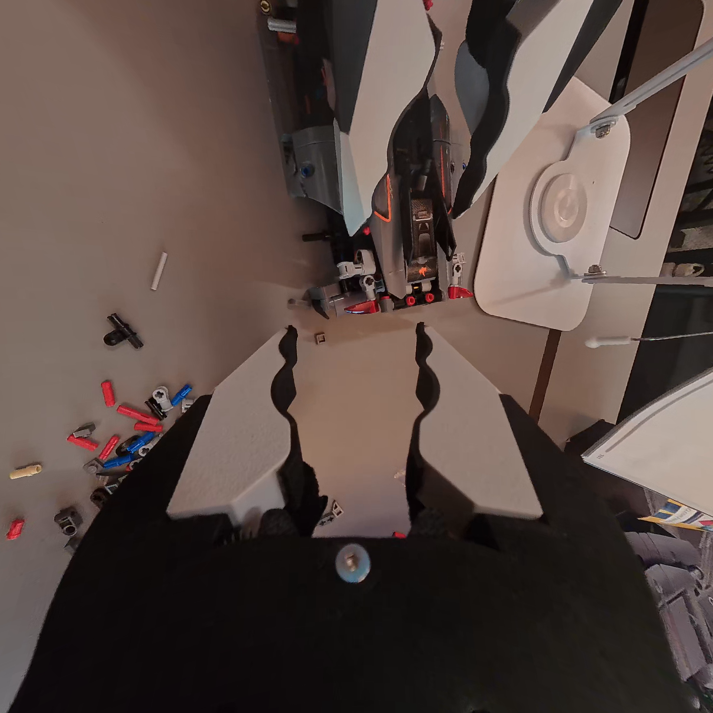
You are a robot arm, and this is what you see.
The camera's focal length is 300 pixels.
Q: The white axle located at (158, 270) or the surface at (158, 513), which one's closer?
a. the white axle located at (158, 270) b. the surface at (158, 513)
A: b. the surface at (158, 513)
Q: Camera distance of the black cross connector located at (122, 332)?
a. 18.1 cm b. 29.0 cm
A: a. 18.1 cm
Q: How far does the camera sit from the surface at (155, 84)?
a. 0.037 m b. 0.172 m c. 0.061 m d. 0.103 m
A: b. 0.172 m
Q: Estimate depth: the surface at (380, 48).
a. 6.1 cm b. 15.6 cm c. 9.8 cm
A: c. 9.8 cm
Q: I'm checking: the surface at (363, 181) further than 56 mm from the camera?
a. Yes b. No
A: a. Yes
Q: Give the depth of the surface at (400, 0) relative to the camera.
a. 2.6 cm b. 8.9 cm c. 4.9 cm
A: b. 8.9 cm
